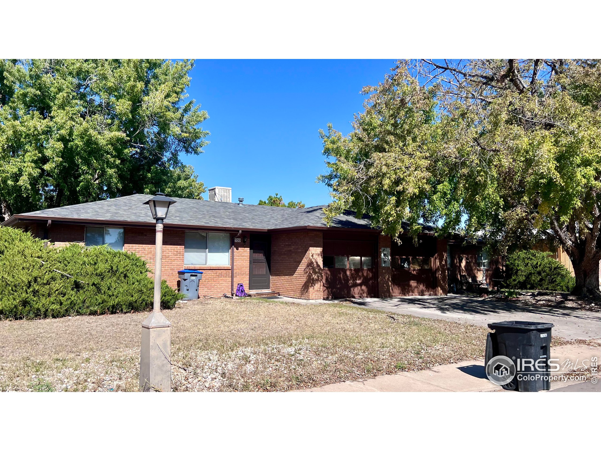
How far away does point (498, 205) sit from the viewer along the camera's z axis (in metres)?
14.7

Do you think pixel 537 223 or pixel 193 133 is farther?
pixel 193 133

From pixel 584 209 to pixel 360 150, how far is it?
8547 mm

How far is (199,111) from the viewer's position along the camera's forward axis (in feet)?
89.5

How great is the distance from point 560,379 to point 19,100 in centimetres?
2716

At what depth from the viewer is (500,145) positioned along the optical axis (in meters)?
12.6

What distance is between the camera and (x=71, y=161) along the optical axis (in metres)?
22.6

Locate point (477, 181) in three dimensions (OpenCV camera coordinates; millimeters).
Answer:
(5592, -1388, 12977)

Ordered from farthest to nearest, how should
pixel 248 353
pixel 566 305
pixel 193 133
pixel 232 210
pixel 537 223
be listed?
pixel 193 133 > pixel 232 210 > pixel 566 305 > pixel 537 223 > pixel 248 353

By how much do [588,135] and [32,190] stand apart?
25.5 metres

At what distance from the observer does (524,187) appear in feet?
46.5

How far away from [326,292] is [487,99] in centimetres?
973

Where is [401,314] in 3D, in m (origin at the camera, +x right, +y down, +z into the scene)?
(3.14, 2.77, 12.81)

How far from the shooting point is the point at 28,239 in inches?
461

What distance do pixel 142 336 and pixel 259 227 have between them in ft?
41.4

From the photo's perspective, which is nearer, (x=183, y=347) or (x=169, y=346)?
(x=169, y=346)

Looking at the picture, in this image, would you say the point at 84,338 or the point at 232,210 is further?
the point at 232,210

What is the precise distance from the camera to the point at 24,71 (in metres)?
22.9

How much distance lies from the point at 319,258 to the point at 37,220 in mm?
10063

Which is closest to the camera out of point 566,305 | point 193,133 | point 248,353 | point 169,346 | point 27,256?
point 169,346

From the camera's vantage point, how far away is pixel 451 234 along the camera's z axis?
20094 millimetres

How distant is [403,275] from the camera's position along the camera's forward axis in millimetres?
19688

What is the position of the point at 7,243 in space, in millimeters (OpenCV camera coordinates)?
(-8118, 504, 11391)
